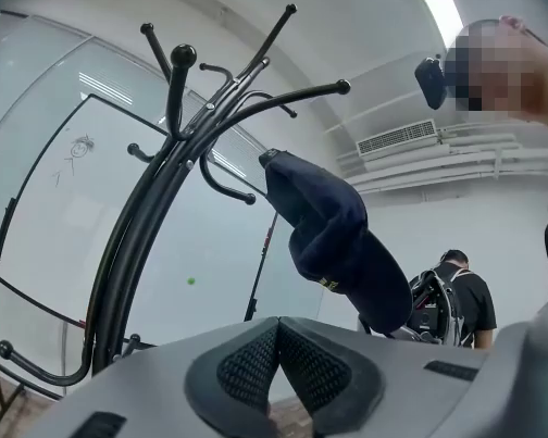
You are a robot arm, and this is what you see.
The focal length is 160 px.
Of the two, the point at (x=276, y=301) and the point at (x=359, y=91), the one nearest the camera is the point at (x=276, y=301).
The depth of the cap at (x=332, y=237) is 15cm.
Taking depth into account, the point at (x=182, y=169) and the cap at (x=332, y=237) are 18cm apart.
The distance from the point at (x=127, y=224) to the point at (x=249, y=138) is 146cm.
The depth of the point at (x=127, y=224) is 14cm.
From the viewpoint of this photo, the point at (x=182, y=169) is 18cm away.
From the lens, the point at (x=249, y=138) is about 141cm away.
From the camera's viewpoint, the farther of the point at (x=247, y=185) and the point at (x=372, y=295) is the point at (x=247, y=185).
